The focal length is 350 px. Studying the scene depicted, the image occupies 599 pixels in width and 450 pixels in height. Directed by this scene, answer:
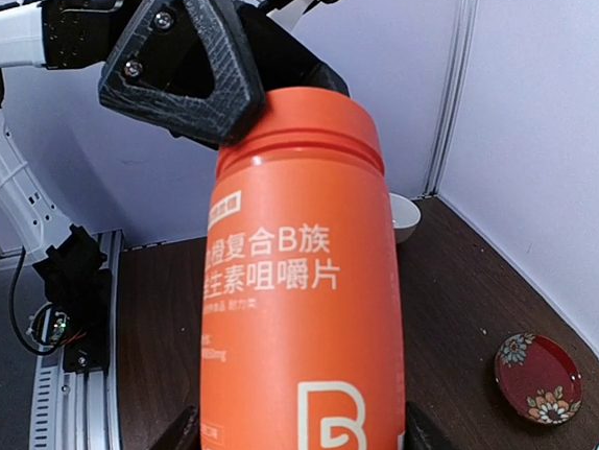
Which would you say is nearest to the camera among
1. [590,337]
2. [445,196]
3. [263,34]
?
[263,34]

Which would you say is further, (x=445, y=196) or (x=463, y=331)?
(x=445, y=196)

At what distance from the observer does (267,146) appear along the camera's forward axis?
0.275 feet

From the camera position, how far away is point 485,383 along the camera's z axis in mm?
406

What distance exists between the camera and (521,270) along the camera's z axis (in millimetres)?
624

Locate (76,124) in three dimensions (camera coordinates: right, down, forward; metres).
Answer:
(-0.377, -0.172, 0.503)

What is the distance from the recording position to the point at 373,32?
59.0cm

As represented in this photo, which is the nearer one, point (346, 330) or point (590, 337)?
point (346, 330)

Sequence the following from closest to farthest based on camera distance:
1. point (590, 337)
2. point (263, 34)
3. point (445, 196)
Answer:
point (263, 34), point (590, 337), point (445, 196)

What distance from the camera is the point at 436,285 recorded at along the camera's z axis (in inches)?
22.12

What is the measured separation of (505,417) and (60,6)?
24.42 inches

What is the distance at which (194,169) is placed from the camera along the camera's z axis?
0.628 metres

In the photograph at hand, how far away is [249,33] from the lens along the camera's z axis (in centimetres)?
14.2

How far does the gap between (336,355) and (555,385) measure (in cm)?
52.5

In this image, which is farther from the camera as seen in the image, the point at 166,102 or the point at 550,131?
the point at 550,131

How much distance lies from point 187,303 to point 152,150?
0.899ft

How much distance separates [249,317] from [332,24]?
0.617m

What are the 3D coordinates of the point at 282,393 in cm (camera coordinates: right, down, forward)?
(-0.3, 3.2, 6.3)

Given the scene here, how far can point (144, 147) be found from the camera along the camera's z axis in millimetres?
572

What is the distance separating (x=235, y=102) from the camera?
0.083 metres

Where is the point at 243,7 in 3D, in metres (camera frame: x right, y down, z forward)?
(-0.025, -0.097, 0.136)

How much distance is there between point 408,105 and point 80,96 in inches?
25.10

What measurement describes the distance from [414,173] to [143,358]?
70.1 cm
